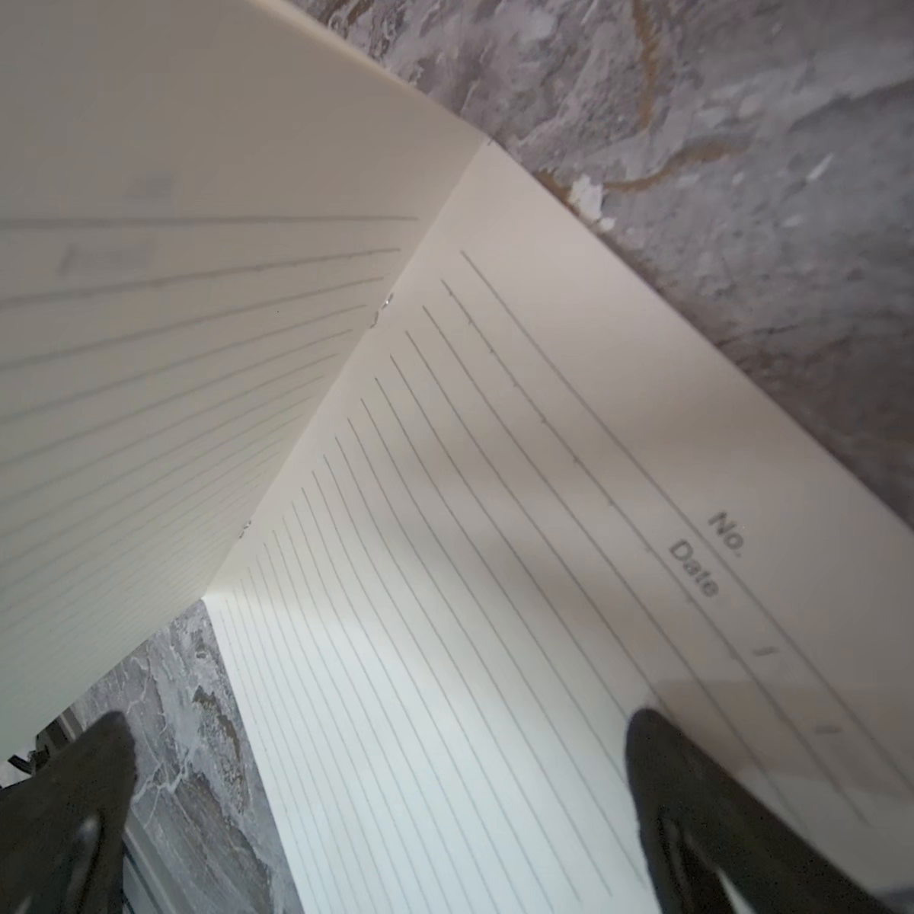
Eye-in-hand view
For the TCP to aim directly at the flat lined page at (474, 554), the required in-plane correction is 2.0 cm right and 1.0 cm up.
To be level with the flat lined page at (474, 554), the gripper must still advance 4.0 cm.
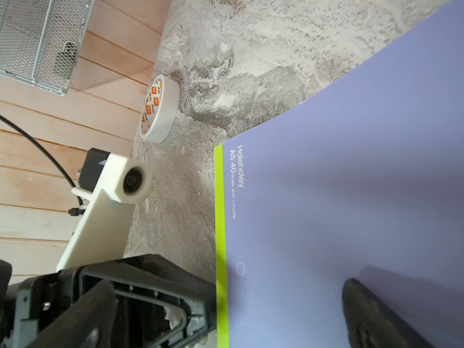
For the TCP to aim directly at the tape roll, the required in-plane correction is 9.7 cm left and 0.1 cm up.
To be level with the cover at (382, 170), the gripper must still advance 2.3 cm.
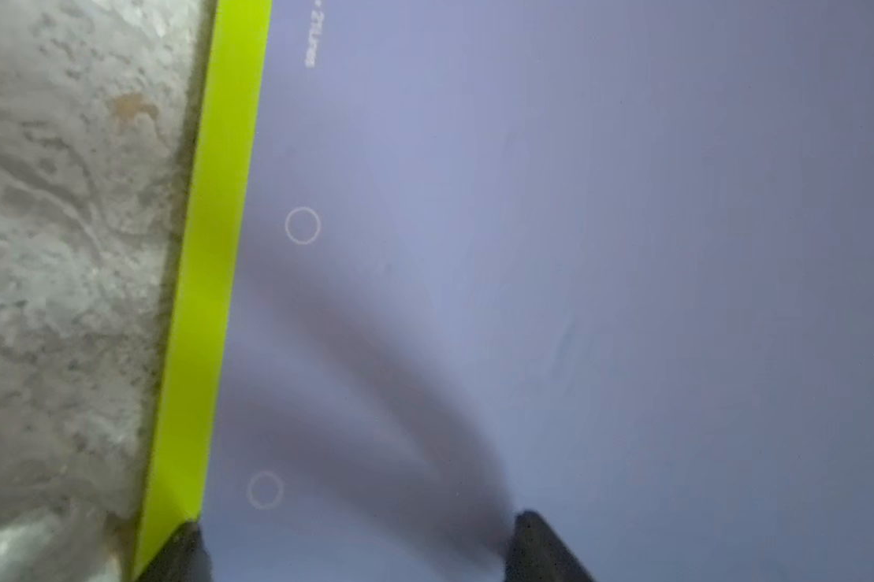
For the TCP to aim directly at the purple cover at (682, 164), the required in-plane correction is 5.8 cm right and 5.6 cm up.
To be level with the purple cover at (682, 164), the gripper must still advance 2.8 cm.
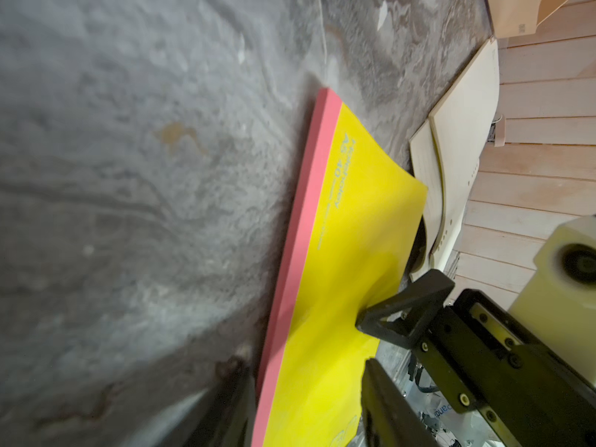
For the TCP to aim directly at the cover at (364, 232), the required in-plane correction is 3.1 cm right and 2.3 cm up.
To be level with the cover at (364, 232), the gripper must still advance 6.2 cm.
